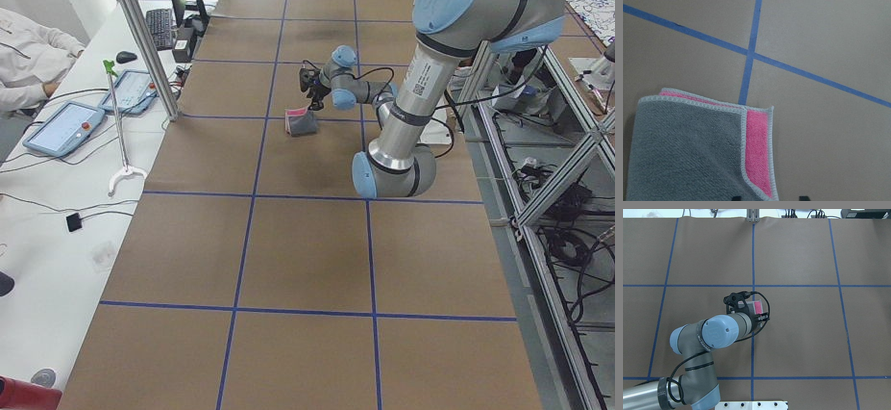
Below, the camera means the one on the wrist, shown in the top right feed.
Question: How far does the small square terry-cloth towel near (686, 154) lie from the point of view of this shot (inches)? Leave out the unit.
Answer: 6.9

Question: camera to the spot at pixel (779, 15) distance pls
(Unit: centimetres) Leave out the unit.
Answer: 31.3

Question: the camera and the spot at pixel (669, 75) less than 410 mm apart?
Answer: Yes.

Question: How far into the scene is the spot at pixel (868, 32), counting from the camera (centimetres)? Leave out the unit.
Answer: 40.0

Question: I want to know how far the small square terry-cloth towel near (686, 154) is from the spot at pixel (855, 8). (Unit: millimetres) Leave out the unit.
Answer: 433

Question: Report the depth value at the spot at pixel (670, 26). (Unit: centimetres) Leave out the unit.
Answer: 23.6

